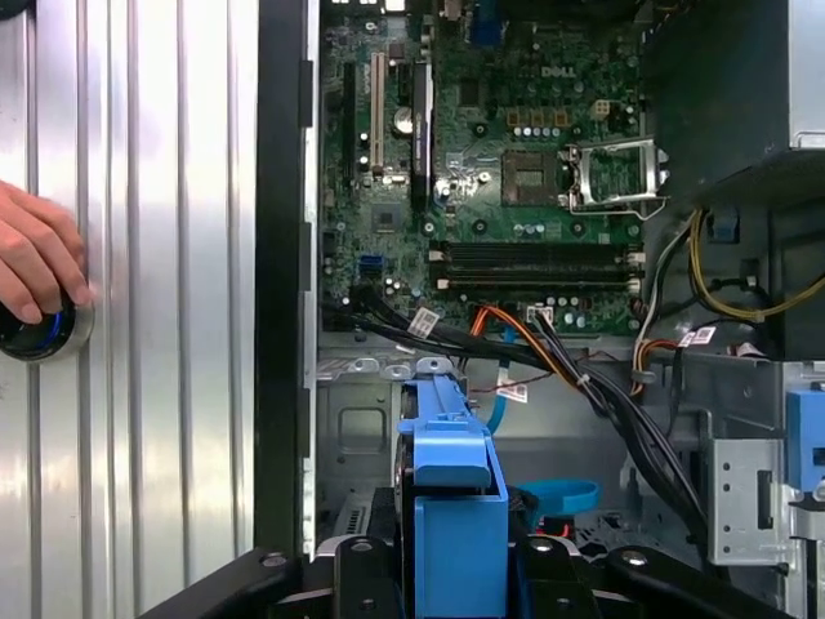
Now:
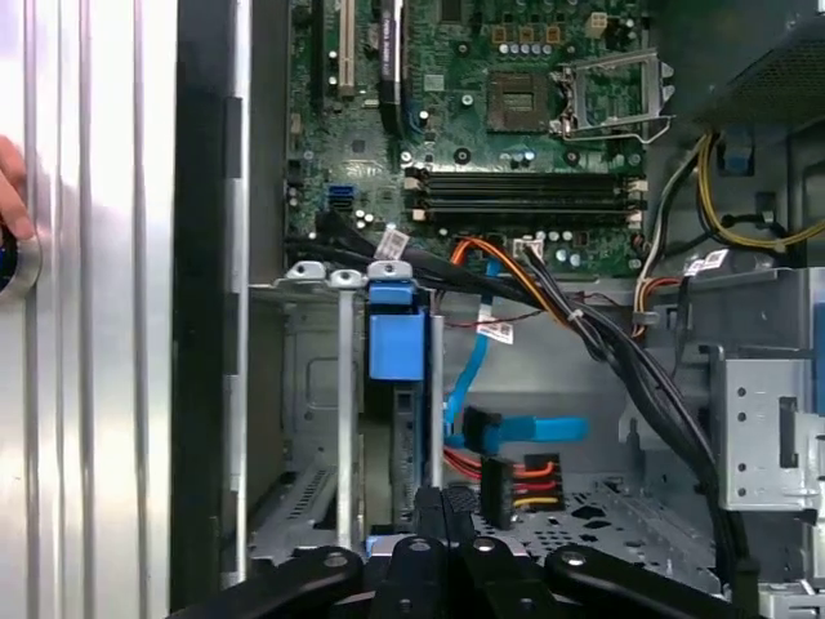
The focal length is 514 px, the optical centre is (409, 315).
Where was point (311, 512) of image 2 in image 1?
hidden
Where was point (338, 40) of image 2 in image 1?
[369, 123]
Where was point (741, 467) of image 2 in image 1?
[726, 528]
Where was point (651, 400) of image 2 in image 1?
[649, 460]
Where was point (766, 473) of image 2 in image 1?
[746, 534]
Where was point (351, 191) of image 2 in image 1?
[380, 260]
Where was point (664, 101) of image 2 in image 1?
[660, 183]
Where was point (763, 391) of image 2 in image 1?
[744, 466]
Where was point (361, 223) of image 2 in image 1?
[390, 290]
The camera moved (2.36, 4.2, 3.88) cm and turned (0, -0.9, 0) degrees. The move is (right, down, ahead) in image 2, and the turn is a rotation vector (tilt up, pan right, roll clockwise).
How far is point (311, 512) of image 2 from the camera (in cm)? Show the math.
Same point in image 1: hidden, so can't triangulate
Estimated depth ≈ 26.0 cm
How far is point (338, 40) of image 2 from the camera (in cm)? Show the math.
Same point in image 1: (369, 123)
Lens distortion: small
Corrected for the turn = (369, 123) rotated by (0, 0.9, 0) degrees = (377, 123)
Disparity in y = 123 − 40 = 83 px
Pixels from centre = 123 − 315 = -192 px
Depth = (focal length × move down − pixels from centre × move ahead) / disparity = (514 × 4.2 − (-192) × 3.88) / 83 = (2158.8 − (-744.96)) / 83 = 2903.76 / 83 = 35.0 cm
